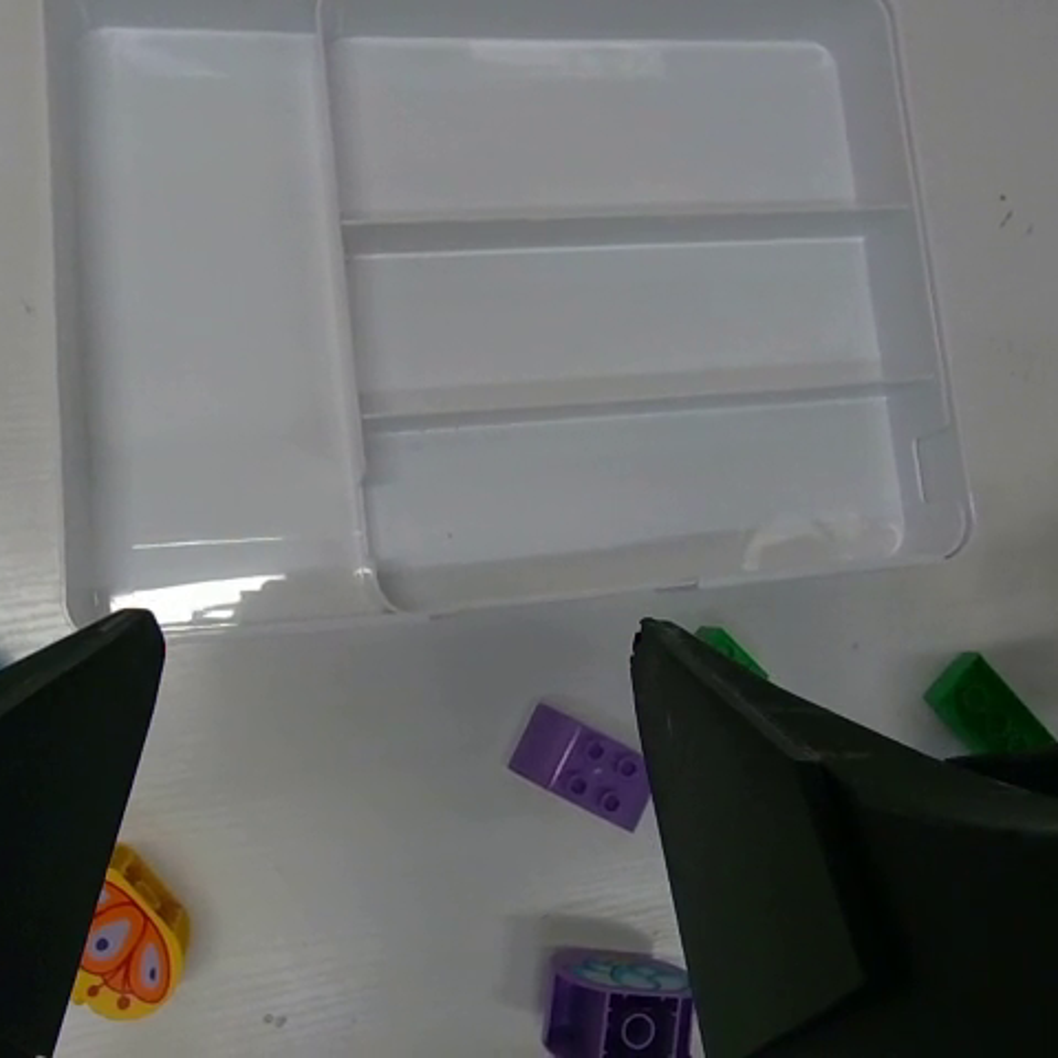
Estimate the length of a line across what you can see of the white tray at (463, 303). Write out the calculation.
Real span ~ 38.2 cm
Edge pixels: (58, 316), (928, 288)
Span in pixels = sqrt((928 - 58)**2 + (316 - 288)**2) = 870 px
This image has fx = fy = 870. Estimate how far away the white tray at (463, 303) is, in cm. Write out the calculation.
Depth = focal length * real span / span in pixels = 870 * 38.2 / 870 = 38.2 cm
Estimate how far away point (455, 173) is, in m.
0.387
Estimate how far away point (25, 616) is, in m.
0.346
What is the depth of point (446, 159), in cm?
38.7
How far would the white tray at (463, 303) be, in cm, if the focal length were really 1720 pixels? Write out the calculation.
Depth = focal length * real span / span in pixels = 1720 * 38.2 / 870 = 75.5 cm
